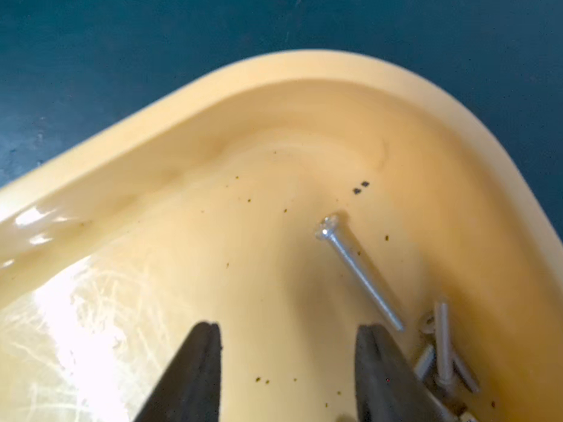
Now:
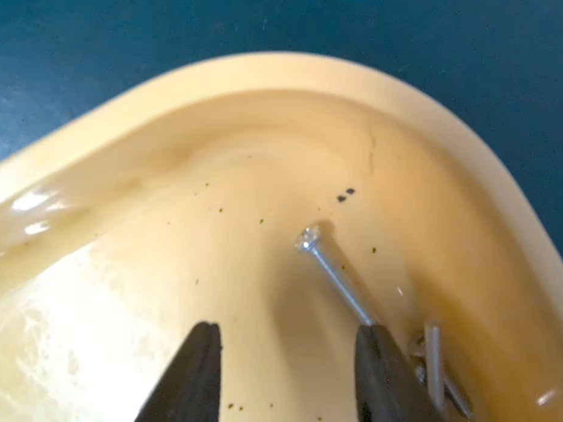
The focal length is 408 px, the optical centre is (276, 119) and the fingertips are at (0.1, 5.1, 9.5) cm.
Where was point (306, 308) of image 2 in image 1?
[323, 291]
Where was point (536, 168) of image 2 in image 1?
[538, 165]
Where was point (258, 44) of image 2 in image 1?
[284, 47]
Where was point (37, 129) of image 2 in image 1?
[88, 128]
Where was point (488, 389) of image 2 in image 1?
[491, 368]
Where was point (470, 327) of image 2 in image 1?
[476, 310]
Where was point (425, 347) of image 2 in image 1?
[434, 324]
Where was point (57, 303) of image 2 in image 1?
[104, 282]
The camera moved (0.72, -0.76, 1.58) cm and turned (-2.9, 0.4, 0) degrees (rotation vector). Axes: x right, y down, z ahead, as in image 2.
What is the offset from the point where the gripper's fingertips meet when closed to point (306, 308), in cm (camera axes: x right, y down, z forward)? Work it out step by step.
Same point in image 1: (323, 291)
Lens distortion: small
Without the rotation = (323, 291) rotated by (2.9, -0.4, 0) degrees = (319, 267)
Shift in y = 267 - 308 = -41 px
Pixels from centre = 267 - 119 = 148 px
Depth = (focal length × move down - pixels from centre × move ahead) / shift = (408 × (-0.76) - 148 × 1.58) / (-41) = (-310.08 - 233.84) / (-41) = -543.92 / (-41) = 13.3 cm
Right of the camera ≈ 1.0 cm
Down from the camera ≈ 5.7 cm
From the fingertips = (right, down, depth) - fingertips = (1.0, 5.7, 13.3) - (0.1, 5.1, 9.5) = (0.9, 0.6, 3.8) cm
Would the fingertips close on that exact spot? no
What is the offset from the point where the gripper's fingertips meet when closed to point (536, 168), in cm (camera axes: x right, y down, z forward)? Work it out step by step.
Same point in image 1: (538, 165)
Lens distortion: small
Without the rotation = (538, 165) rotated by (2.9, -0.4, 0) degrees = (533, 144)
Shift in y = 144 - 168 = -24 px
Pixels from centre = 144 - 119 = 25 px
Depth = (focal length × move down - pixels from centre × move ahead) / shift = (408 × (-0.76) - 25 × 1.58) / (-24) = (-310.08 - 39.5) / (-24) = -349.58 / (-24) = 14.6 cm
Right of the camera ≈ 9.3 cm
Down from the camera ≈ 1.6 cm
From the fingertips = (right, down, depth) - fingertips = (9.3, 1.6, 14.6) - (0.1, 5.1, 9.5) = (9.2, -3.5, 5.1) cm
Would the fingertips close on that exact spot? no
